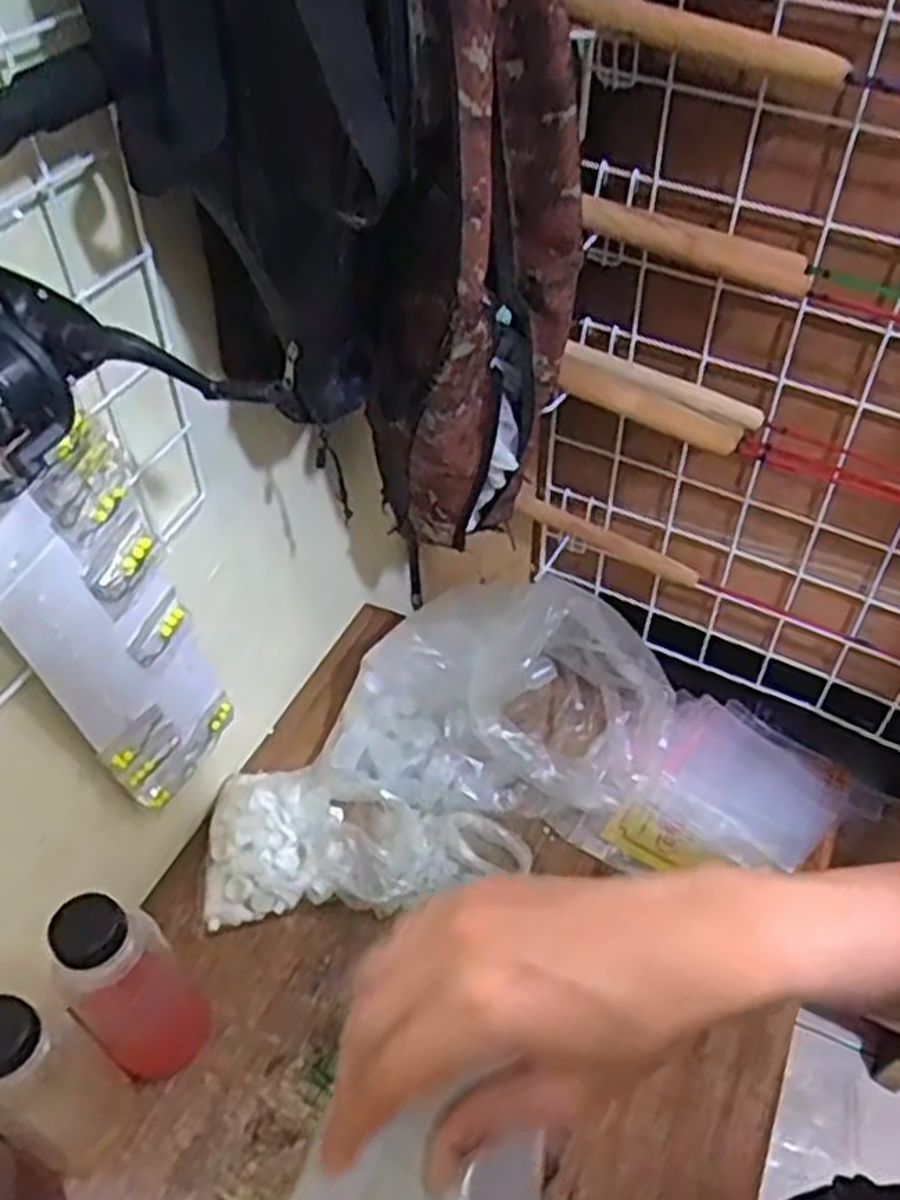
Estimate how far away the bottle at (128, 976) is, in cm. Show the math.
Edges: (66, 900), (182, 1070)
Actual span ≈ 13.3 cm
Span in the image = sqrt((182 - 66)^2 + (1070 - 900)^2) = 206 px
Focal length ≈ 940 px
Depth = focal length * actual span / span in the image = 940 * 13.3 / 206 = 60.7 cm
